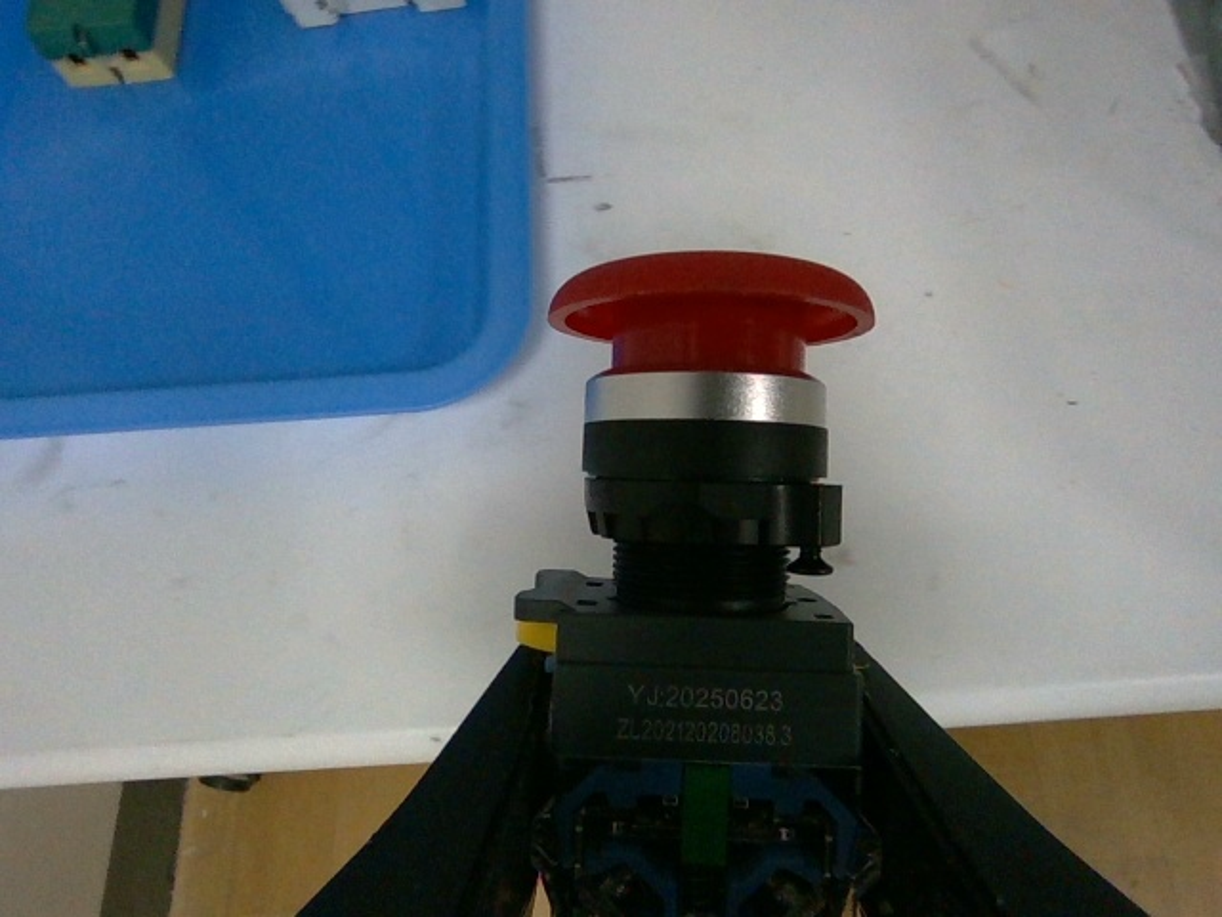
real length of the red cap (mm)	35
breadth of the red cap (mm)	12
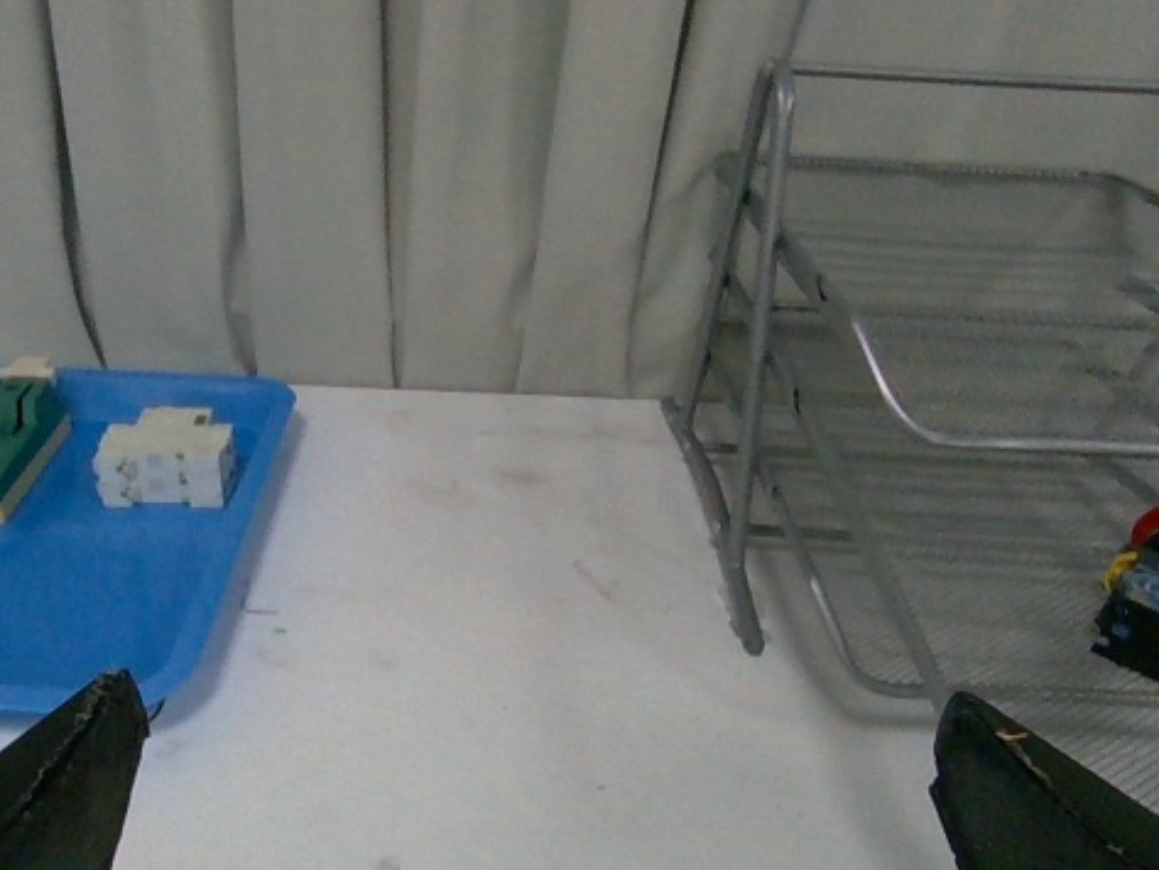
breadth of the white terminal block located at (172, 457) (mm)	82
